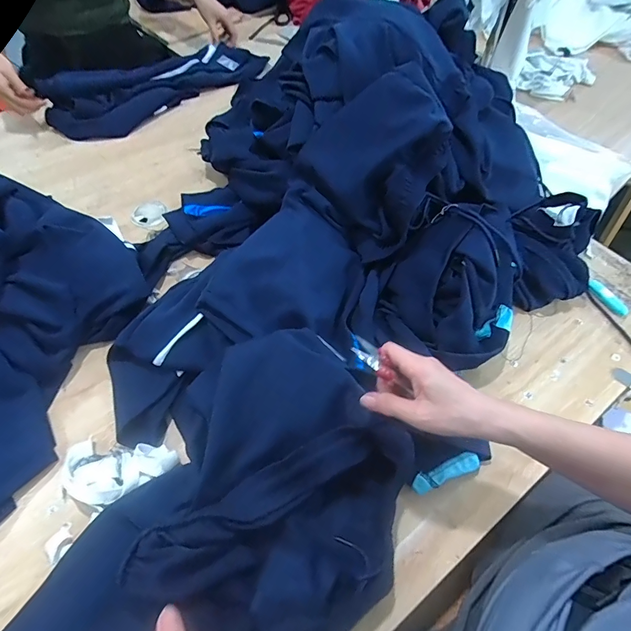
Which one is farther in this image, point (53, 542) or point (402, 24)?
point (402, 24)

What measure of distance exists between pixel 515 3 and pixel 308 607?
1100mm

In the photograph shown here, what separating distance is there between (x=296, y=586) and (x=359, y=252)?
0.412 m

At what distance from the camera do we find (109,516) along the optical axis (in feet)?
1.374

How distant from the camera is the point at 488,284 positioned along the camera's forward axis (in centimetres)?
50.0

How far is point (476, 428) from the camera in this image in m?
0.341

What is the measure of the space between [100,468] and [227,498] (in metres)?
0.151

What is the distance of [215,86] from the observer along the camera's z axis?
2.950ft

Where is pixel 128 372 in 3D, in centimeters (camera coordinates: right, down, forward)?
(-25.0, 7.6, 52.3)

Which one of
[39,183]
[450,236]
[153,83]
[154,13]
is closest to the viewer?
[450,236]

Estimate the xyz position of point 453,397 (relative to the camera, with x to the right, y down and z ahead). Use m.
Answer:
(0.122, 0.073, 0.348)

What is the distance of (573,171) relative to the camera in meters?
0.769

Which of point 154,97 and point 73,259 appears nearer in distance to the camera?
point 73,259

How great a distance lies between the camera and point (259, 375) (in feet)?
1.534

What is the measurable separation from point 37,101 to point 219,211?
475mm

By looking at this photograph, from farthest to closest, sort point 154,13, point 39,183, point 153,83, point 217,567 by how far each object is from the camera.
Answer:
1. point 154,13
2. point 153,83
3. point 39,183
4. point 217,567

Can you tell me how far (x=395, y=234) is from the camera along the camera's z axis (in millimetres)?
553

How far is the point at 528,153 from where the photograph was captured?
26.03 inches

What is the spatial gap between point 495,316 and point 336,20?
493 millimetres

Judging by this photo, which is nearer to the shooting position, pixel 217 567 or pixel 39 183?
pixel 217 567

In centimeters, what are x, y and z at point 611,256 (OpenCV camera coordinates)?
(49.2, -9.8, 65.0)

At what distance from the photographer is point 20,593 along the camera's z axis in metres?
0.398

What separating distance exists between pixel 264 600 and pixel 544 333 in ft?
1.642
